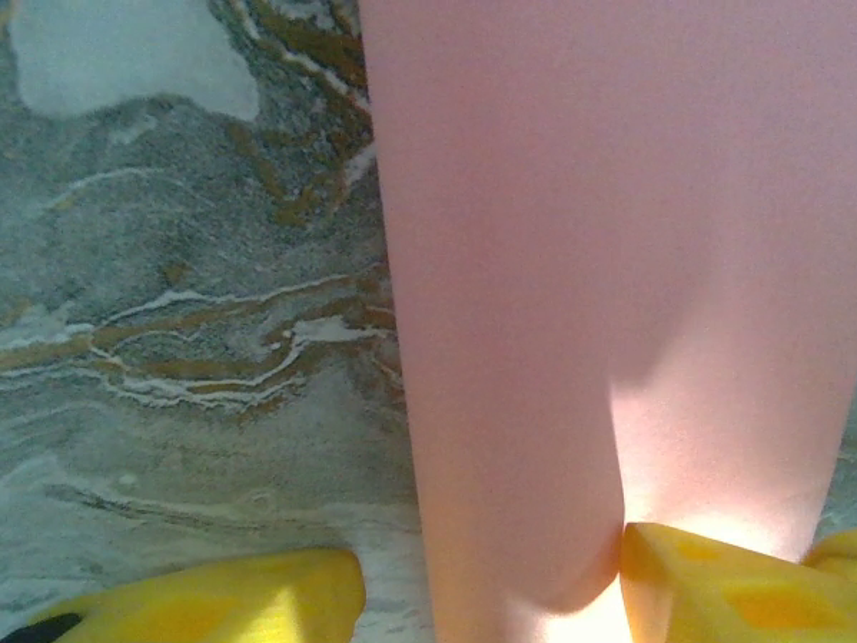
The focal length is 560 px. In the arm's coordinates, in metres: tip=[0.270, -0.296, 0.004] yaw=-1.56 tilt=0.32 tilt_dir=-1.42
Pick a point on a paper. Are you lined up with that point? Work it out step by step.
Paper: pixel (615, 287)
Where the gripper would land: (472, 555)
Gap right in the picture ≈ 0.020 m
Gap up in the picture ≈ 0.046 m
Picture right, in the arm's axes = (cos(yaw), sin(yaw)) = (cos(-1.56), sin(-1.56)) = (0.011, -1.000)
Picture up, in the arm's axes = (-sin(yaw), cos(yaw)) = (1.000, 0.011)
Move = gap right × picture right + gap up × picture up = 0.020 × (0.011, -1.000) + 0.046 × (1.000, 0.011) = (0.046, -0.019) m
Target = tip + move = (0.270, -0.296) + (0.046, -0.019) = (0.316, -0.315) m
Distance to move = √(0.046² + (-0.019)²) = 0.050 m
Lined up (within 0.02 m)? 0.050 ≥ 0.02, so no
